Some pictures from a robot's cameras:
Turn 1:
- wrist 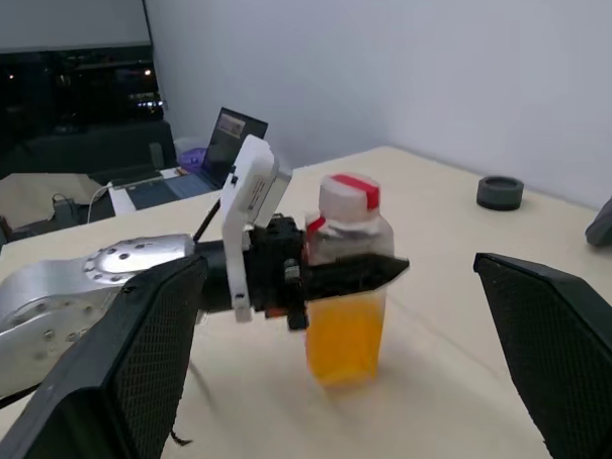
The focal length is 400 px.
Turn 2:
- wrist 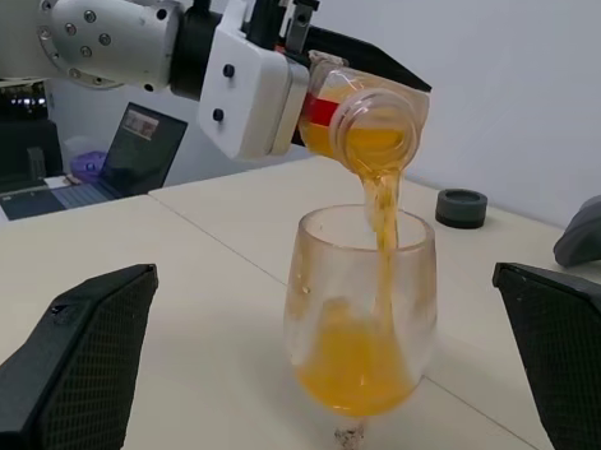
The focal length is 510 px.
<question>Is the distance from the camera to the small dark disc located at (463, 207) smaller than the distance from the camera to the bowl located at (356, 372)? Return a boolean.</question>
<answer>False</answer>
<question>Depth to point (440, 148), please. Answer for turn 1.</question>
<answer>Approx. 830 mm</answer>
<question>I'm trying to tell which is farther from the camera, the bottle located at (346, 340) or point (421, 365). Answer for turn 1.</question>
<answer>Point (421, 365)</answer>
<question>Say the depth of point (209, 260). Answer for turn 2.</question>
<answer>Approx. 568 mm</answer>
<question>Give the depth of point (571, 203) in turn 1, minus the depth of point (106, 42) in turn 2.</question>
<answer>390 mm</answer>
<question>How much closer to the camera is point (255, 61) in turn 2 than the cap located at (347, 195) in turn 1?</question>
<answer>36 mm</answer>
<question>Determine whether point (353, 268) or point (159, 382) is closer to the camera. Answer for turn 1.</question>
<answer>Point (159, 382)</answer>
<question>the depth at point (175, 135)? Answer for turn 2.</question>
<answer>Approx. 1051 mm</answer>
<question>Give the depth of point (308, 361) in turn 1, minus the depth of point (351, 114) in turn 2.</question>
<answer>105 mm</answer>
